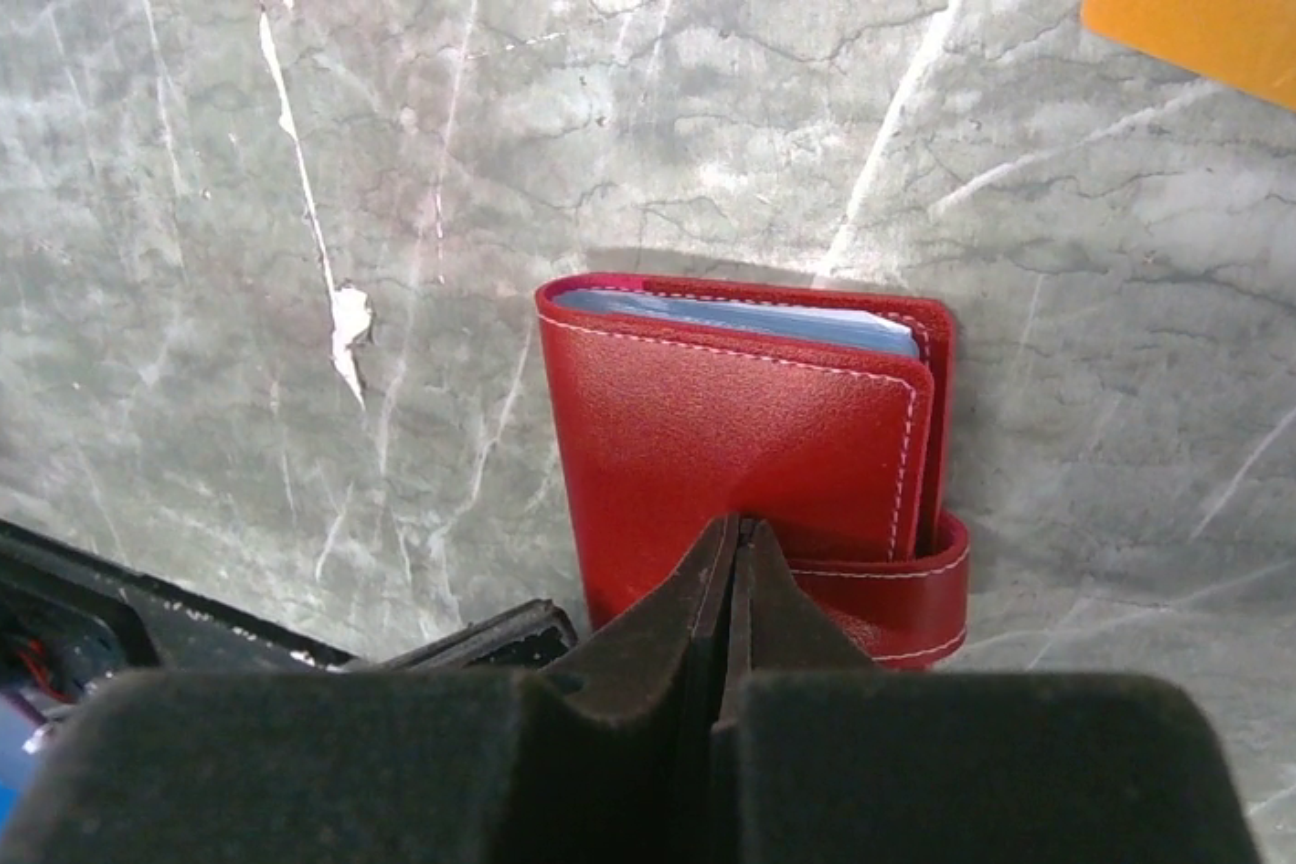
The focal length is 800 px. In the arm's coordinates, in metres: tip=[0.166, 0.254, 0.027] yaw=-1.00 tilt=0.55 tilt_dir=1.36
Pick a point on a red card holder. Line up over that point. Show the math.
Red card holder: at (719, 421)
Spot straight below the gripper: (777, 486)
Error right in the picture ≈ -0.002 m
Error up in the picture ≈ 0.025 m
Picture right, in the arm's axes = (cos(yaw), sin(yaw)) = (cos(-1.00), sin(-1.00)) = (0.540, -0.841)
Picture up, in the arm's axes = (-sin(yaw), cos(yaw)) = (0.841, 0.540)
Move = error right * picture right + error up * picture up = -0.002 * (0.540, -0.841) + 0.025 * (0.841, 0.540) = (0.020, 0.015) m
New position = tip + move = (0.166, 0.254) + (0.020, 0.015) = (0.186, 0.269) m
Distance to move = sqrt(0.020^2 + 0.015^2) = 0.025 m
Lined up before the move (within 0.02 m)? 0.025 >= 0.02, so no
